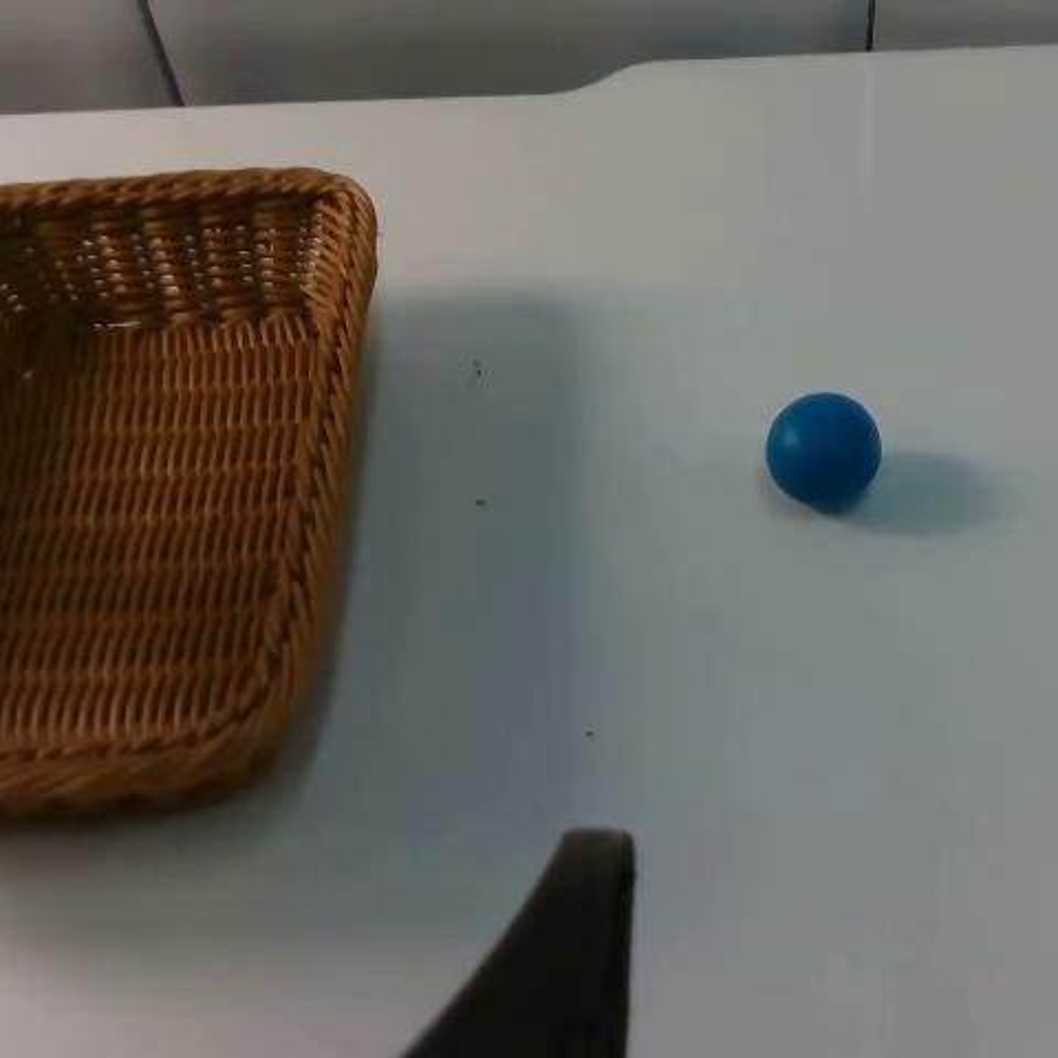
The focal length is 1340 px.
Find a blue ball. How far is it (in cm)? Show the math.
Pixel: (825, 448)
Edge pixels: (771, 423), (876, 476)
Size in pixels = √((876 - 771)² + (476 - 423)²) = 118 px
Actual size ≈ 4.5 cm
Distance from the camera = focal length · actual size / size in pixels = 1340 · 4.5 / 118 = 51.1 cm
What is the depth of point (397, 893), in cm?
43.3
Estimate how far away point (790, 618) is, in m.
0.500
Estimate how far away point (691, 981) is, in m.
0.409
